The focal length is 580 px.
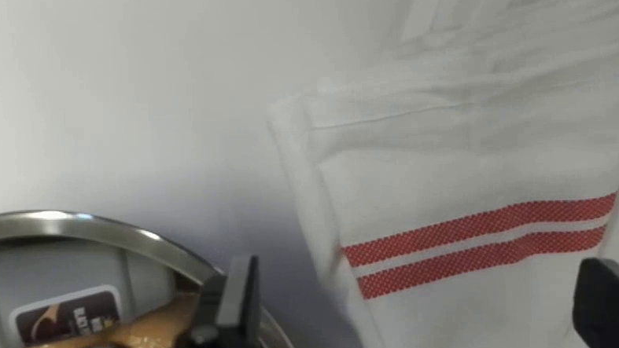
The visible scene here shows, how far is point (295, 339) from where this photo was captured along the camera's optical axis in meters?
0.287

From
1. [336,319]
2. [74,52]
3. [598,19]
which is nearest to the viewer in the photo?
[598,19]

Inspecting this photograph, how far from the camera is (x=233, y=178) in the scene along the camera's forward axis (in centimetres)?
26.0

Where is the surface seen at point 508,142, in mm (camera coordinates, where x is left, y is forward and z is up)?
(-78, 230, 12)

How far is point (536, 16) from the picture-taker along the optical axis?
8.41 inches

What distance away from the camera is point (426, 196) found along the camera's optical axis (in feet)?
0.794

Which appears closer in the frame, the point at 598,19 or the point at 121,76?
the point at 598,19

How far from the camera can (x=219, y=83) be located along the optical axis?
0.246 metres

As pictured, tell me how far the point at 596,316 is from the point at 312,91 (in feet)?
0.444

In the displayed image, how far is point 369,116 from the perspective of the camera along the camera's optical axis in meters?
0.232

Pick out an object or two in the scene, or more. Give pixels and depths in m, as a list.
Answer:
- silver bowl (37, 223): 0.218 m

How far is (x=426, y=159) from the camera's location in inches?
9.35

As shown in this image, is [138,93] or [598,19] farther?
[138,93]

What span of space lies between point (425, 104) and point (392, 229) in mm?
55

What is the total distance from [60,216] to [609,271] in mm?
186

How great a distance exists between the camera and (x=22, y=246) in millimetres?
226

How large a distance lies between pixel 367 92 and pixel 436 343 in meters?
0.111

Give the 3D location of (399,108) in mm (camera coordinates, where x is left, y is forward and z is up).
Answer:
(-35, 229, 25)
